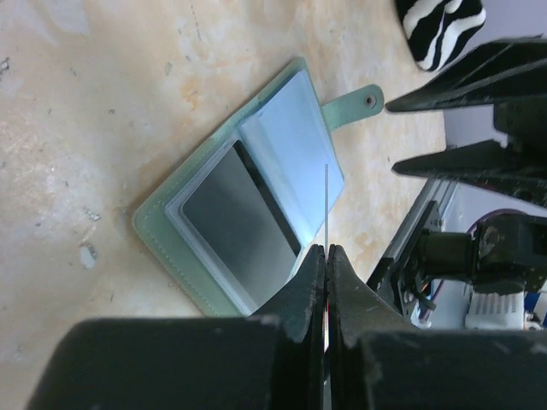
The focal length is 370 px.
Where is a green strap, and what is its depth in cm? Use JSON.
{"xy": [356, 106], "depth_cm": 26.4}
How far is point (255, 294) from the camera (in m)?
0.20
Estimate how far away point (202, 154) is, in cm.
17.3
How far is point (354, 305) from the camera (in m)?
0.08
